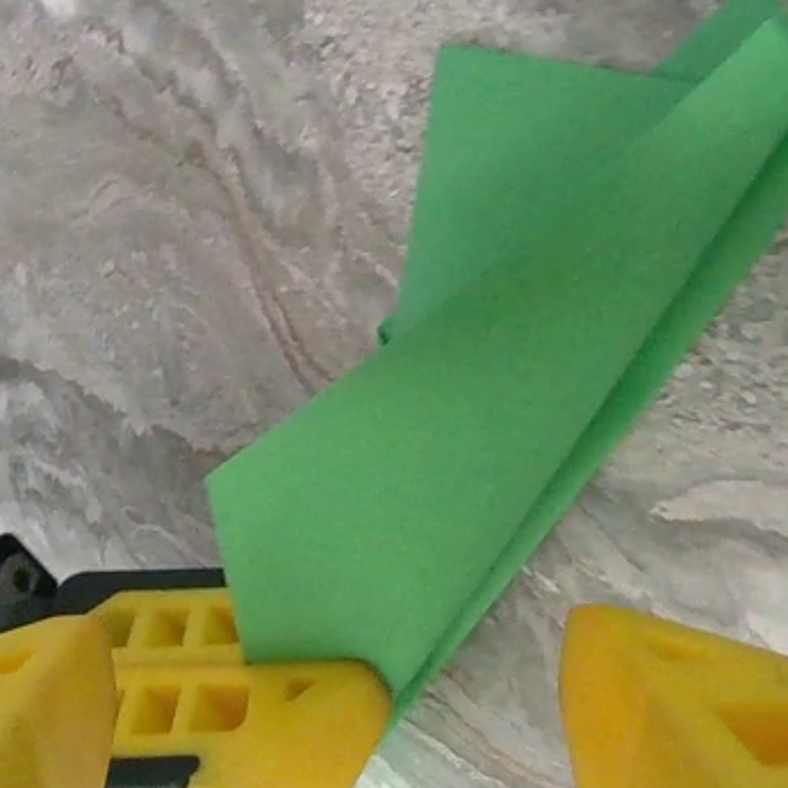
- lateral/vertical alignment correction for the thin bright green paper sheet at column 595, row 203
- Right 3.3 cm and up 3.6 cm.
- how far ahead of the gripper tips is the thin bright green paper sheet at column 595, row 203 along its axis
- 4.0 cm.
